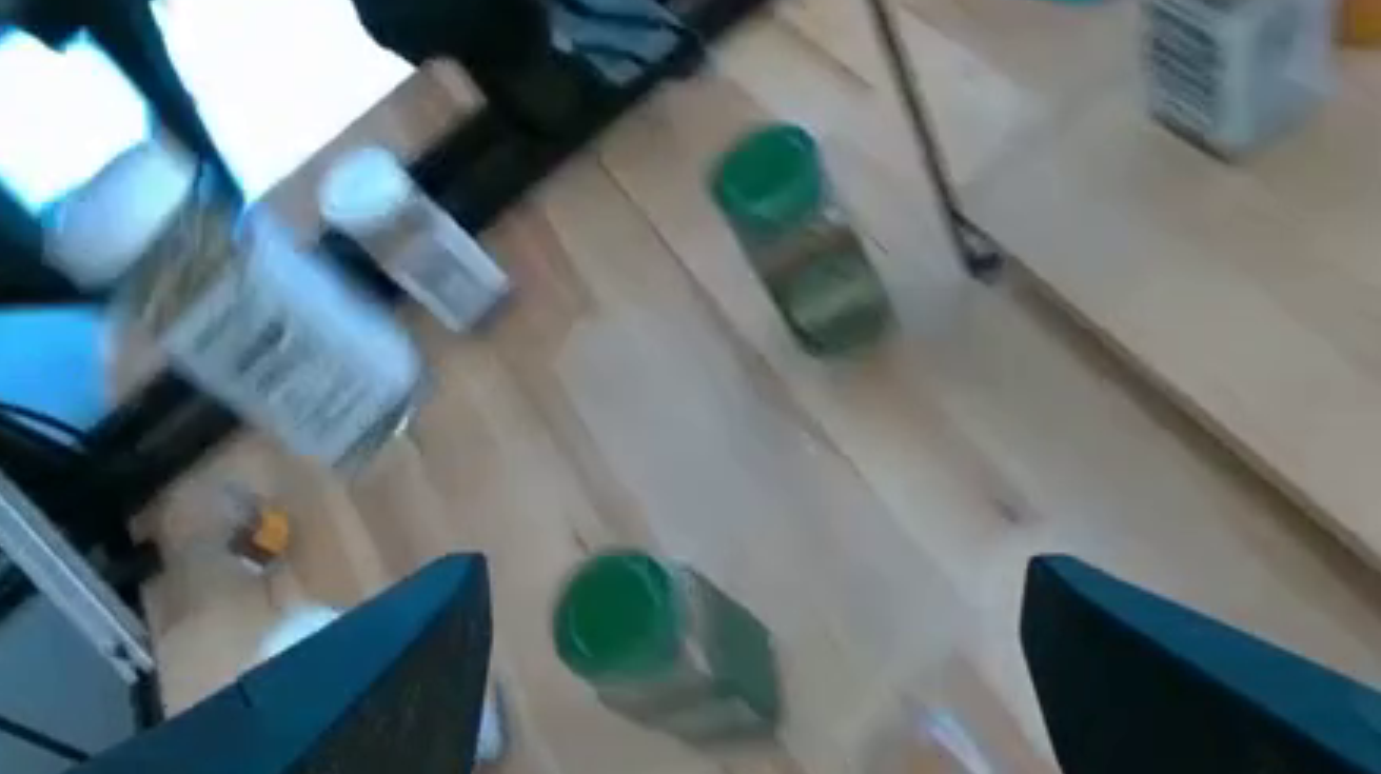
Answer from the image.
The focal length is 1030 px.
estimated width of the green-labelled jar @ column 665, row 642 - 5.2 cm
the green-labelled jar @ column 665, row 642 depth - 31.7 cm
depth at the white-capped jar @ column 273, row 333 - 28.5 cm
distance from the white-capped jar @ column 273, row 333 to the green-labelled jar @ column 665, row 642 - 14.7 cm
